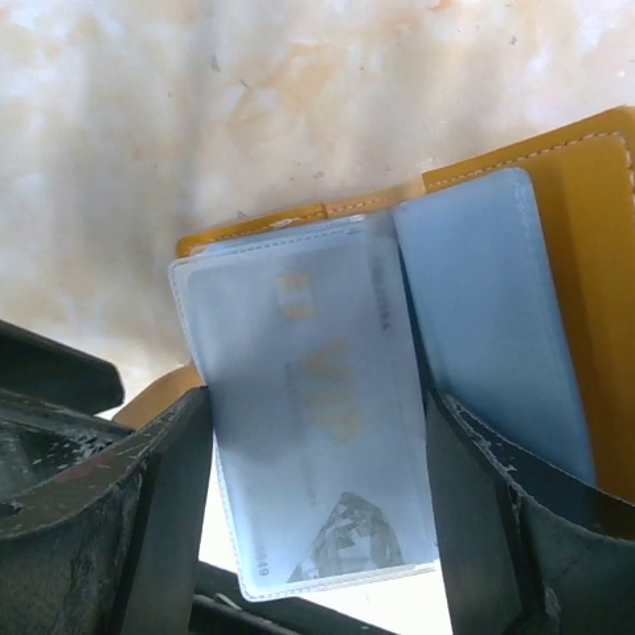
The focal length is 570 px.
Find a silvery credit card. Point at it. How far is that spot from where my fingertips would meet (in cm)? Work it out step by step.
Where the fingertips would meet: at (322, 400), depth ~ 14.9 cm
Silvery credit card: at (293, 303), depth ~ 14.3 cm
Forward = object depth - fingertip depth = 14.3 - 14.9 = -0.6 cm
Right of the fingertips ~ -0.7 cm
Down from the fingertips ~ -2.5 cm
Total distance = sqrt(forward**2 + right**2 + down**2) = sqrt((-0.6)**2 + (-0.7)**2 + (-2.5)**2) = 2.7 cm
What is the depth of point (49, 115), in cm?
19.2
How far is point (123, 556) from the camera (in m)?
0.08
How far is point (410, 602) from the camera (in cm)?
20.1
